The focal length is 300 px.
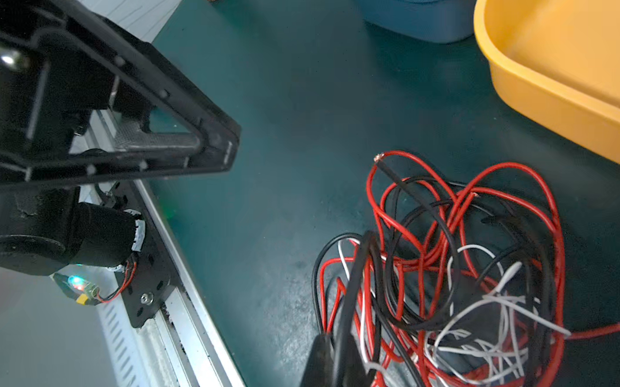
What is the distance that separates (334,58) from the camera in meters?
0.312

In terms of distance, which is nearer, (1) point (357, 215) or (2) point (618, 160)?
(2) point (618, 160)

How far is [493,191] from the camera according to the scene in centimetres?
19.8

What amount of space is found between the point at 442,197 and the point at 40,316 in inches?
21.36

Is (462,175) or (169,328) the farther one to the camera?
(169,328)

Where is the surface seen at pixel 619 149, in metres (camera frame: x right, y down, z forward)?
(0.175, -0.023, 0.156)

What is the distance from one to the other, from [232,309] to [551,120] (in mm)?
288

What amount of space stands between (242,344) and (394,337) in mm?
148

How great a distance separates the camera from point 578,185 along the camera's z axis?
18.0 centimetres

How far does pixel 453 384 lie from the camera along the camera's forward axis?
177 mm

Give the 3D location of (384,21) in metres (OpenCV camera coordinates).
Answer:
(0.071, -0.151, 0.271)

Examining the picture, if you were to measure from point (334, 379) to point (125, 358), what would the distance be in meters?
0.347

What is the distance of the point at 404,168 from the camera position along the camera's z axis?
9.45 inches

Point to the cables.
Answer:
[459, 293]

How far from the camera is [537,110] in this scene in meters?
0.184

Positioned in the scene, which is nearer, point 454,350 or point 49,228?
point 454,350

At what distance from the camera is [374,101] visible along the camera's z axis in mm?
272

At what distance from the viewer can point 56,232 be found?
0.889ft
